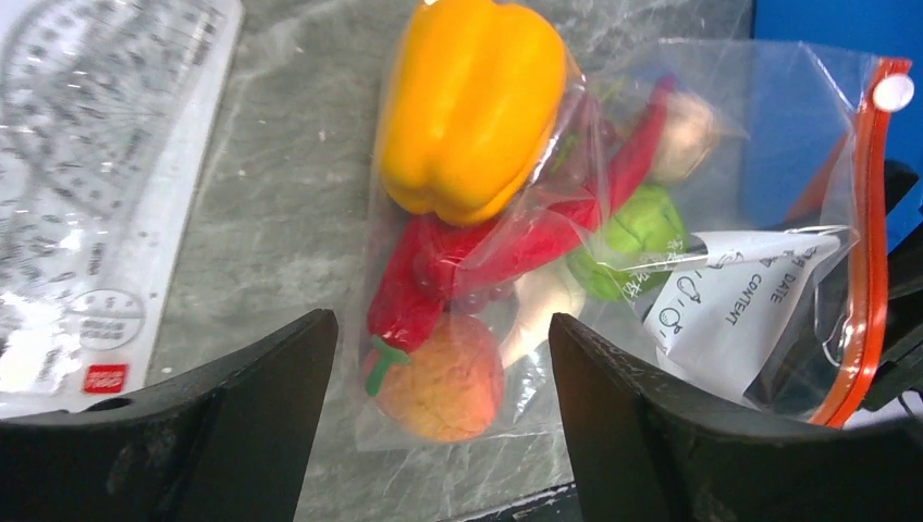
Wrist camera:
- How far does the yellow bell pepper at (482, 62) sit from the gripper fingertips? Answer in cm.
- approx. 9.4 cm
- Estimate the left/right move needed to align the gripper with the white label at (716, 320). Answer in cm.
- 12.3 cm to the right
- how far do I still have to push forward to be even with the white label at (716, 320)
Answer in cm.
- approx. 3.6 cm
